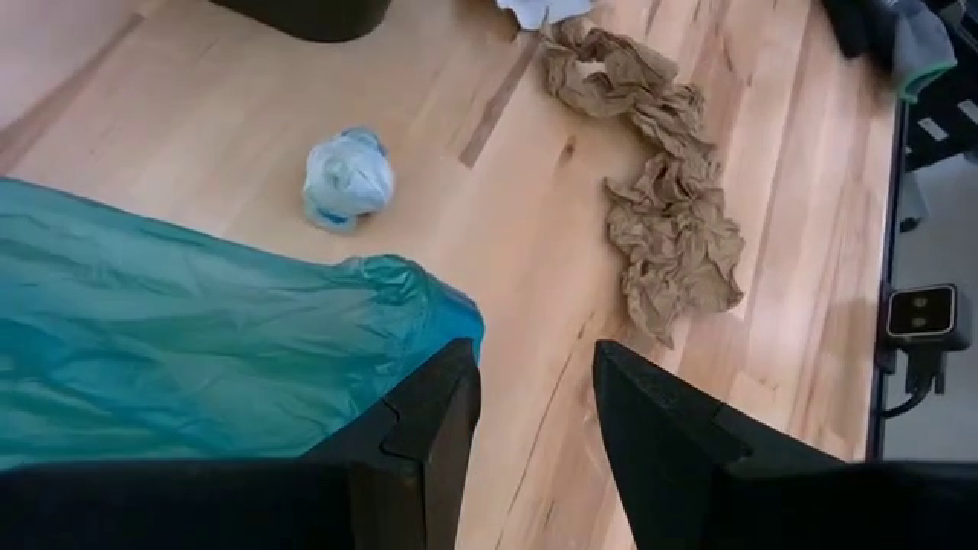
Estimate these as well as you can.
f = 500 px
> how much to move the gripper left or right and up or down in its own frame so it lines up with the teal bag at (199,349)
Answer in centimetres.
11.2 centimetres to the left, 2.5 centimetres down.
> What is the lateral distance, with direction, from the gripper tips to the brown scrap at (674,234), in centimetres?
10.6 centimetres to the right.
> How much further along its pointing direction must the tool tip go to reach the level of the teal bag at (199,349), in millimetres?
55 millimetres.
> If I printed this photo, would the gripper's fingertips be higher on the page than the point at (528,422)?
Yes.
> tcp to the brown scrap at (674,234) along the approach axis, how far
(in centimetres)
21.3 centimetres.
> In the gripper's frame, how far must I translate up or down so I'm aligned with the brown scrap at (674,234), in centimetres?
2.6 centimetres down.
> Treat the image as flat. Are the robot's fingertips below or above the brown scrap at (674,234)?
Below.
